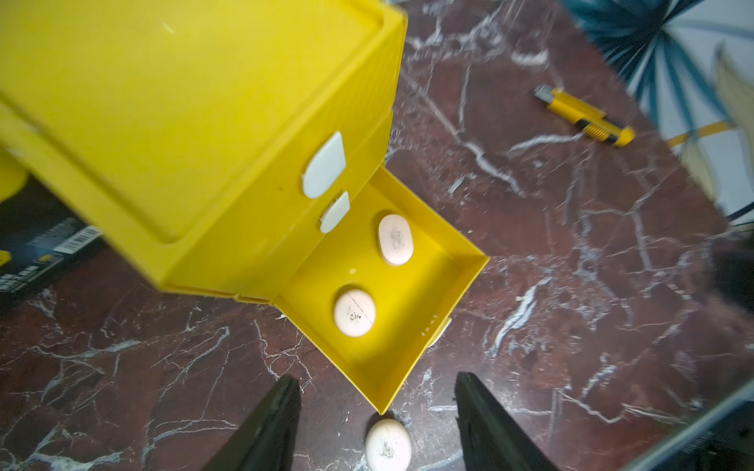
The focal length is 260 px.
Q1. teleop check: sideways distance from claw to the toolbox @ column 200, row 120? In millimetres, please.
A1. 89mm to the left.

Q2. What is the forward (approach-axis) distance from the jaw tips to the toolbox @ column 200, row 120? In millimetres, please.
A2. 81mm.

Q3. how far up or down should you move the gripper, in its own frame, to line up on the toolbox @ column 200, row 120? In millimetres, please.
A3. 76mm up.

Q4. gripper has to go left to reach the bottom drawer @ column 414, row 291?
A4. No.

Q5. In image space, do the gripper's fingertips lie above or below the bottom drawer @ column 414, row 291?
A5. Below.

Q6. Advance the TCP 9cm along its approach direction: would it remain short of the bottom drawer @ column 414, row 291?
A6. Yes.

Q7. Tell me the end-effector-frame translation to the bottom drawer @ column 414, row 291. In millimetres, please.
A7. 49mm to the right; 124mm down; 205mm forward.

